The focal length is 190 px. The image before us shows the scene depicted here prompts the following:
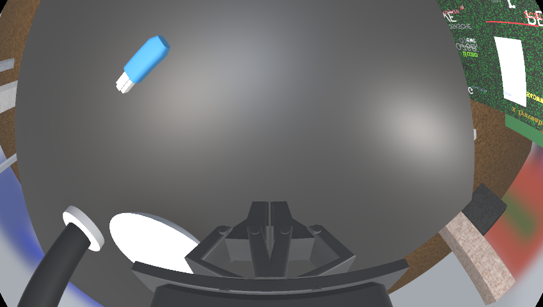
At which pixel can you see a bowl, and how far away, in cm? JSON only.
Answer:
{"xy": [152, 240], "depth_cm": 19.0}

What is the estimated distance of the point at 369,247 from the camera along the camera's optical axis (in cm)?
21.2

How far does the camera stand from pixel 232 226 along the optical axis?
18.0cm

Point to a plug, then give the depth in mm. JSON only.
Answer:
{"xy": [143, 62], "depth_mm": 98}

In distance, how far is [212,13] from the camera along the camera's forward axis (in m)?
0.099

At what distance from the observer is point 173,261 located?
0.205 m

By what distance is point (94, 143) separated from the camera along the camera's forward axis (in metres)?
0.135

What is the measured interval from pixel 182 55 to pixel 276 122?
84 millimetres

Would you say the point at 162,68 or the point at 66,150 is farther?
the point at 66,150

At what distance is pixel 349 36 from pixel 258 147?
0.107 metres

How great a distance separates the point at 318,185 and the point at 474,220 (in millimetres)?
2807

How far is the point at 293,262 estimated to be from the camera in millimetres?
214

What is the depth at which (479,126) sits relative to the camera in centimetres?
106.5

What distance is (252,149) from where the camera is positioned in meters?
0.144

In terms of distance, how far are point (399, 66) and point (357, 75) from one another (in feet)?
0.134

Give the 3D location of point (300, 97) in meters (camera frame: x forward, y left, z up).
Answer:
(0.128, -0.020, 0.039)

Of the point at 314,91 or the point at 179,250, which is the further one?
the point at 179,250

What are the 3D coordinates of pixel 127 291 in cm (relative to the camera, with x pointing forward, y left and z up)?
(32.1, 40.6, -39.0)

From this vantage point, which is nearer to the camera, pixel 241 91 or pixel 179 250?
pixel 241 91
